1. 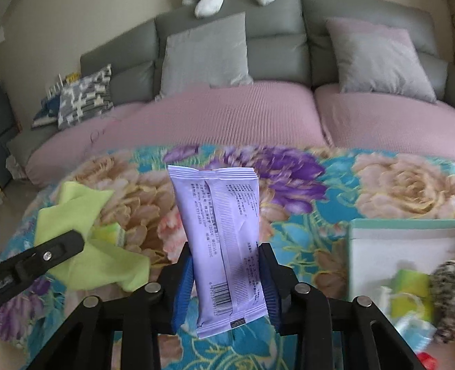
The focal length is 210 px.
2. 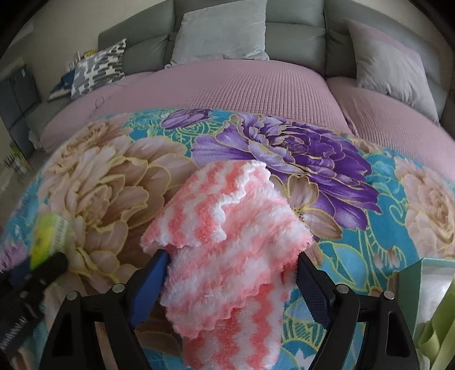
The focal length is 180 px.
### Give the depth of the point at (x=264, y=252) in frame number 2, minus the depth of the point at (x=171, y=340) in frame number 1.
-5.3 centimetres.

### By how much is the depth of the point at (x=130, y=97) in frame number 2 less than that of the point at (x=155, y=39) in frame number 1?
56.7 centimetres.

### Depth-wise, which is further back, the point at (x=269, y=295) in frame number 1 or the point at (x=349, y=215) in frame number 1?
The point at (x=349, y=215) in frame number 1.

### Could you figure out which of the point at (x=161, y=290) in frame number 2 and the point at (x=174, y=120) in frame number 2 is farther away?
The point at (x=174, y=120) in frame number 2.

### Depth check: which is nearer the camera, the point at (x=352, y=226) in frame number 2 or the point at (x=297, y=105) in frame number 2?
The point at (x=352, y=226) in frame number 2.

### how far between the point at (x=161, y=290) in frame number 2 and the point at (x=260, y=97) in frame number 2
Roughly 31.9 centimetres.

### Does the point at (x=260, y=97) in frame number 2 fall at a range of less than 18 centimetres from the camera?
No.

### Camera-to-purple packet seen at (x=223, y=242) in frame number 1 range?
Roughly 11.1 centimetres.

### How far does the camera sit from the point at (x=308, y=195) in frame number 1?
Roughly 25.1 centimetres.

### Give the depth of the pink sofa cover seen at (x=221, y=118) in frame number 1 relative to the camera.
Roughly 49.8 centimetres.

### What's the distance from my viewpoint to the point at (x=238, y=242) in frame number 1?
Roughly 11.3 centimetres.

